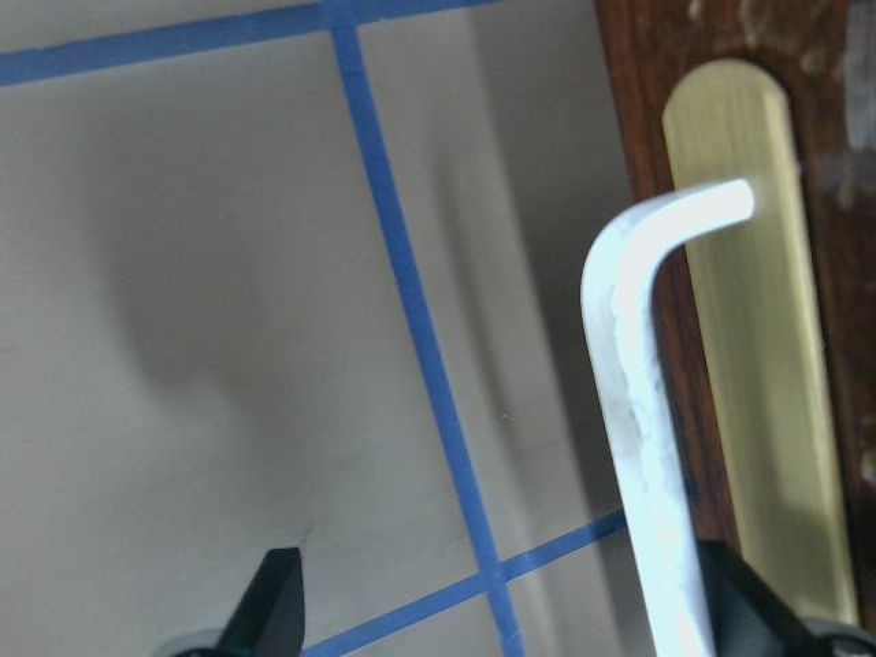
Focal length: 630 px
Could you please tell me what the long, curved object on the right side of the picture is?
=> It is a bent handle.
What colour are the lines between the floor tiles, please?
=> The lines between the tiles are blue.
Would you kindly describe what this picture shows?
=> A curved handle and a rounded plate on a dark brown wooden surface are seen beside pale floor tiles, with dark gripper fingers at the bottom edge.
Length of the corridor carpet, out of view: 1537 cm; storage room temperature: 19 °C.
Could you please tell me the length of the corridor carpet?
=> The corridor carpet is 1537 cm long.
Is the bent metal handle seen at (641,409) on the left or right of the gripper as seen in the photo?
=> right
